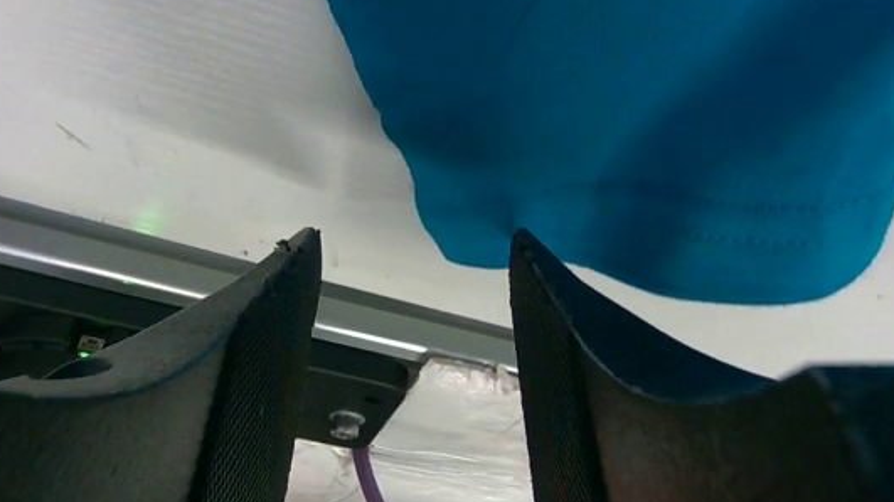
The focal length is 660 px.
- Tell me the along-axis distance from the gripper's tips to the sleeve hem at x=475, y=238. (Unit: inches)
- 0.6 in
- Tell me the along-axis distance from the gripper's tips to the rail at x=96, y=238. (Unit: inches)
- 1.2 in
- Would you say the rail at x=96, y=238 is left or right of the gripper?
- Left
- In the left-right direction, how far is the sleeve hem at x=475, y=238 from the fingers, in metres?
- Right by 0.016 m
